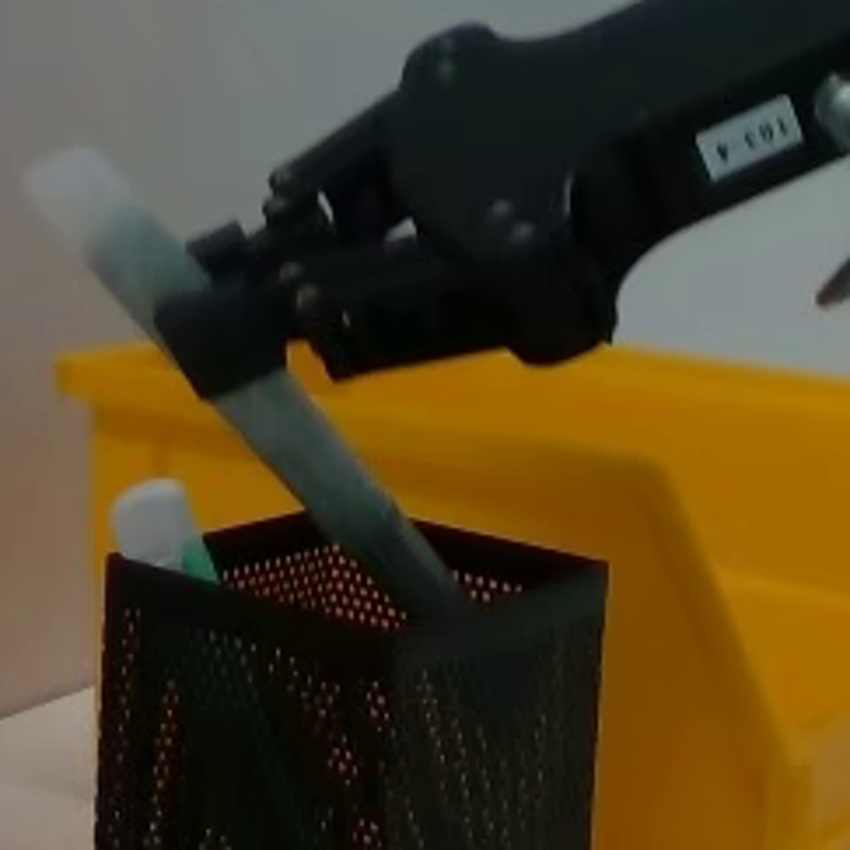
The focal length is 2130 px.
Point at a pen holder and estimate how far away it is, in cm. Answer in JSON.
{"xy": [348, 795], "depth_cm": 37.5}
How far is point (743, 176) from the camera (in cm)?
36.9
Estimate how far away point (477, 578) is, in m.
0.44
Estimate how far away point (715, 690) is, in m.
0.47
